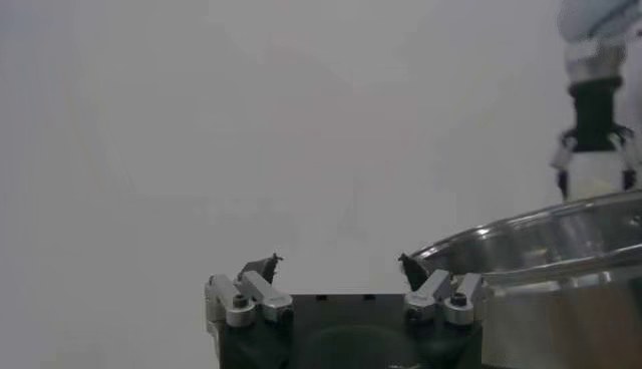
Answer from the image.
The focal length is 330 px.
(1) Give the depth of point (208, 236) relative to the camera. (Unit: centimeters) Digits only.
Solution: 60.5
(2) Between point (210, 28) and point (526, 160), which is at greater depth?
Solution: point (526, 160)
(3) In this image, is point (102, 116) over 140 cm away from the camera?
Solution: Nope.
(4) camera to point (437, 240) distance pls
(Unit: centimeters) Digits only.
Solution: 68.5
